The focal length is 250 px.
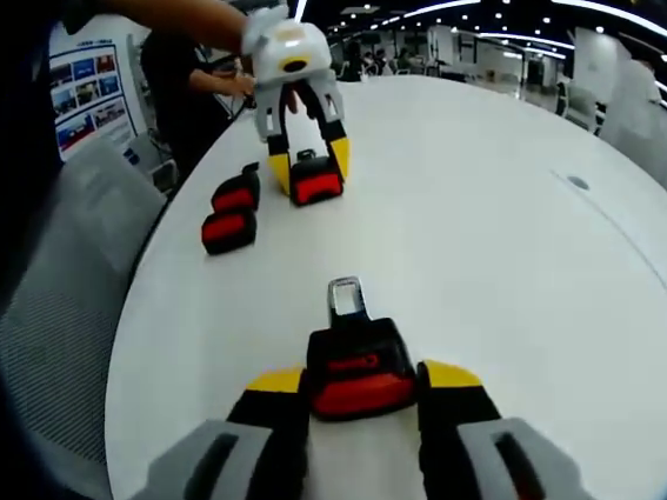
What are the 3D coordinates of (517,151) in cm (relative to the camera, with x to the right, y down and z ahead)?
(29.5, -16.7, 30.1)

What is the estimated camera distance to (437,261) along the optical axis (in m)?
0.171

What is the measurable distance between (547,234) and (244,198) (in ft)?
1.001

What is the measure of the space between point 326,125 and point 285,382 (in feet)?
0.799

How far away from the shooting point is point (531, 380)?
93 millimetres

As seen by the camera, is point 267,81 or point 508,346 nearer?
point 508,346

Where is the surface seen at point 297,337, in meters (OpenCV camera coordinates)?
(-0.023, 0.054, 0.147)

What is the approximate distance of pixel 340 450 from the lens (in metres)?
0.094

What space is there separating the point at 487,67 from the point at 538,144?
18.892ft

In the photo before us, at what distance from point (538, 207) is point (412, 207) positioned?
146 millimetres

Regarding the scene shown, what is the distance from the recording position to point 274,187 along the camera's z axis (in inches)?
11.67

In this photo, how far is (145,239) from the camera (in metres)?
0.281

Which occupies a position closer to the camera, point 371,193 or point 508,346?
point 508,346

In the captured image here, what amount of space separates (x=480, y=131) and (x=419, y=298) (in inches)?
16.10

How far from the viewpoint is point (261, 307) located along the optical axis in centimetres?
16.8

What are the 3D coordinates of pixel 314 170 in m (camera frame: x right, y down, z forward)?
(-0.020, -0.082, 0.246)

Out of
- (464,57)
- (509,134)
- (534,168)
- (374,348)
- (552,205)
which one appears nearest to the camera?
(374,348)

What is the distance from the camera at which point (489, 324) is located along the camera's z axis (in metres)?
0.127

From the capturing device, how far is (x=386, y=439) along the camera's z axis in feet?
0.311

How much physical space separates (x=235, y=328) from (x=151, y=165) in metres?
2.157

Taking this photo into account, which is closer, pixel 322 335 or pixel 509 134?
pixel 322 335

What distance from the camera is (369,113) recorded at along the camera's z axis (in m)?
0.514

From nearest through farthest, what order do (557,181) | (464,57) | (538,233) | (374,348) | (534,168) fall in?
(374,348)
(538,233)
(557,181)
(534,168)
(464,57)
